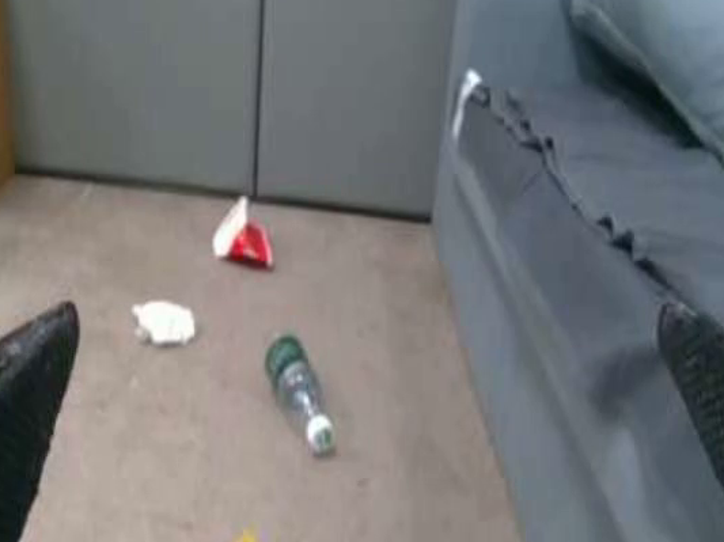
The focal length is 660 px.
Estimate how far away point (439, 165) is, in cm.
132.5
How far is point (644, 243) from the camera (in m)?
0.521
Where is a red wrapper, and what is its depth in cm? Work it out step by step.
Position in the image: (242, 242)
Edges: (215, 233), (266, 233)
Span in pixels = 266 − 215 = 51 px
Real span ≈ 9.9 cm
Depth = focal length × real span ÷ span in pixels = 660 × 9.9 ÷ 51 = 128.1 cm
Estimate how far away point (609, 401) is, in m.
0.475
